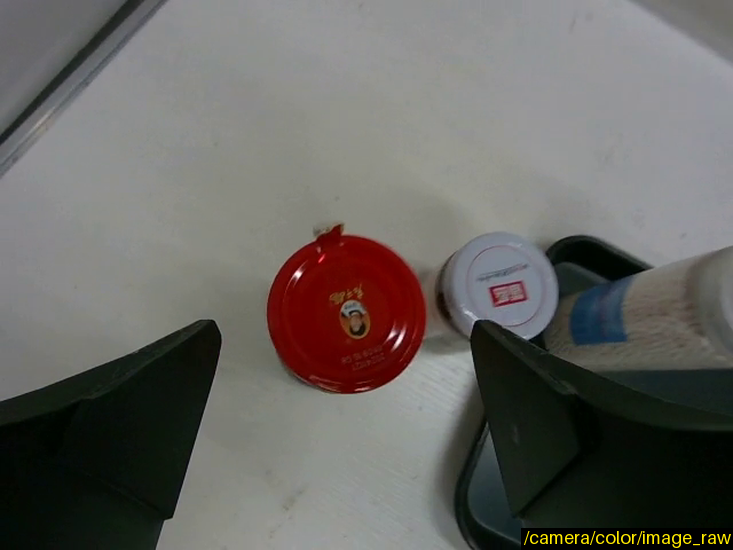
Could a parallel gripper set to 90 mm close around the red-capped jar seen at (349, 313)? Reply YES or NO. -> YES
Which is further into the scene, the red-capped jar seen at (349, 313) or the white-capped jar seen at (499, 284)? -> white-capped jar
